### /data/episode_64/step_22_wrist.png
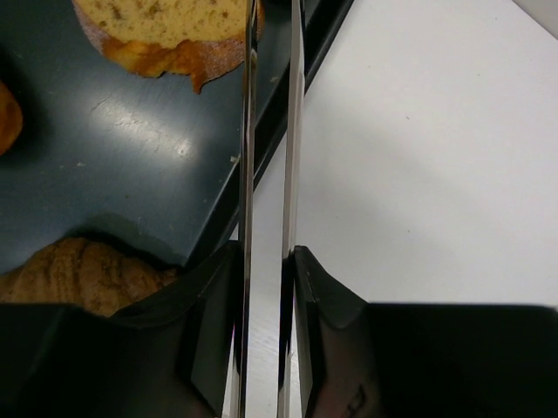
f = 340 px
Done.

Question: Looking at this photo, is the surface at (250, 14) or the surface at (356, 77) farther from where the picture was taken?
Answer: The surface at (356, 77).

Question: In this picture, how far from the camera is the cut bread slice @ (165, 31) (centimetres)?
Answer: 18.7cm.

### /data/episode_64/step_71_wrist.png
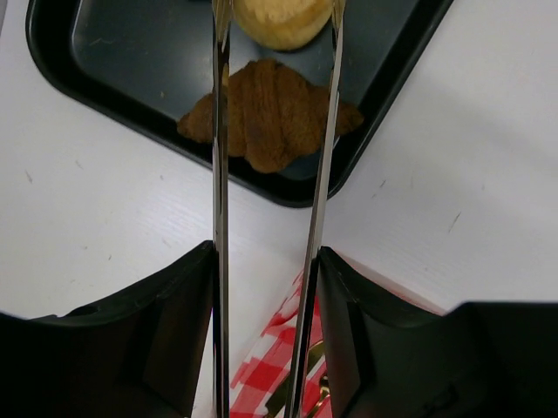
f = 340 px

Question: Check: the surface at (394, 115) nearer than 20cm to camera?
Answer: No.

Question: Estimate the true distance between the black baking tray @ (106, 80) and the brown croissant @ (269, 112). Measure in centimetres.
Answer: 13.9cm.

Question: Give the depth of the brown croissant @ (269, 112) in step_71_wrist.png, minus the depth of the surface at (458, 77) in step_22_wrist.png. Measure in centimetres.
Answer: -4.4cm.

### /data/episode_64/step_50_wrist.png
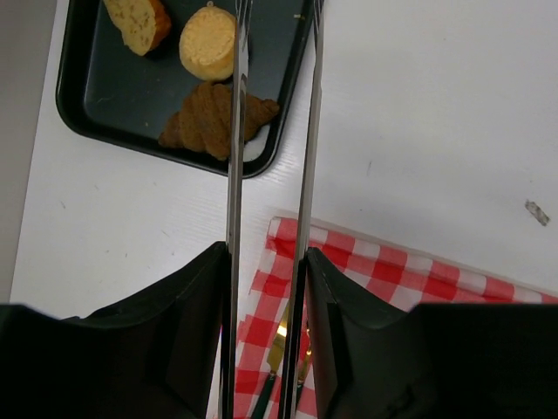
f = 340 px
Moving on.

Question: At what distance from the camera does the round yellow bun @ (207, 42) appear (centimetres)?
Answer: 31.4cm.

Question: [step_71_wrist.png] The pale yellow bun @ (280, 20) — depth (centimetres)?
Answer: 18.6cm.

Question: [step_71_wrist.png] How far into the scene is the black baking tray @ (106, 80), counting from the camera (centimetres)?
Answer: 25.2cm.

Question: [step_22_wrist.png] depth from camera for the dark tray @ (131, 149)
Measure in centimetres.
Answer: 22.1cm.

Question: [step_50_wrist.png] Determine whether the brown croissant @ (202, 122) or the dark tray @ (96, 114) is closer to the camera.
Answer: The brown croissant.

